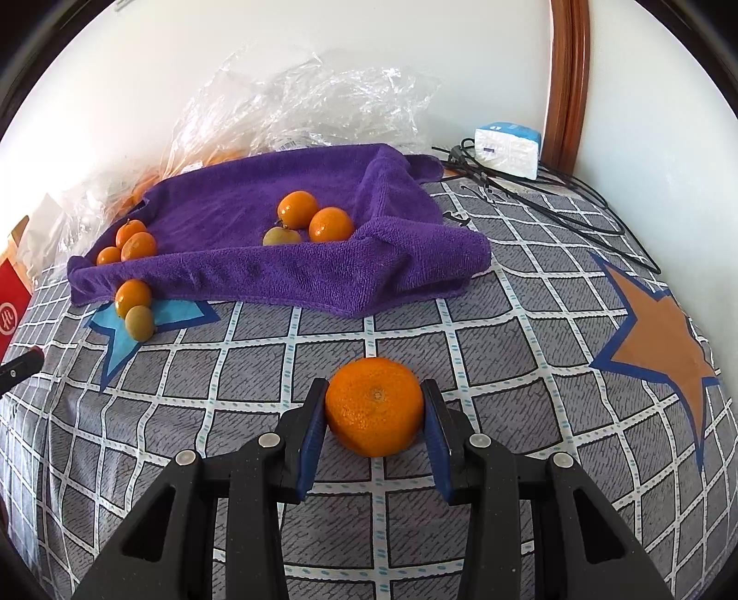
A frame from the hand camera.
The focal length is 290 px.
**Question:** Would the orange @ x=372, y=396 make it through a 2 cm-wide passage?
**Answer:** Nope

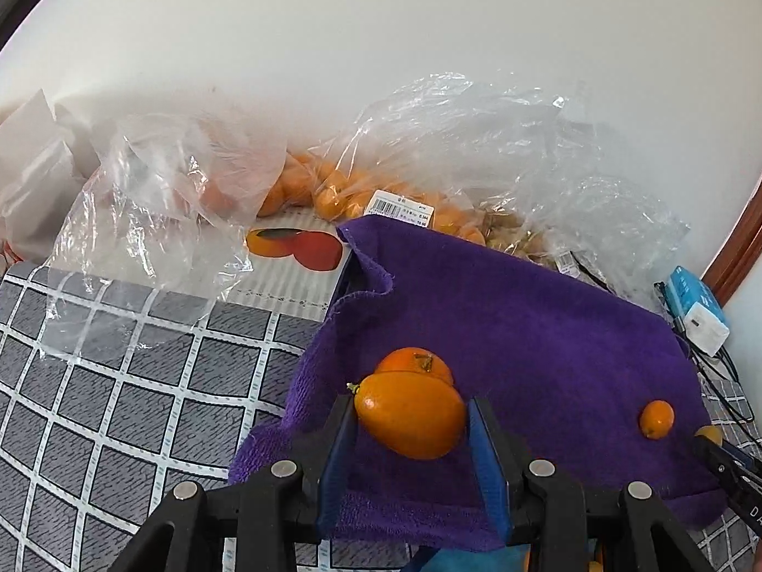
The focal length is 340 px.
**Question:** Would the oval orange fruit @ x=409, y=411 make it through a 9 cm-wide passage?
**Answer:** Yep

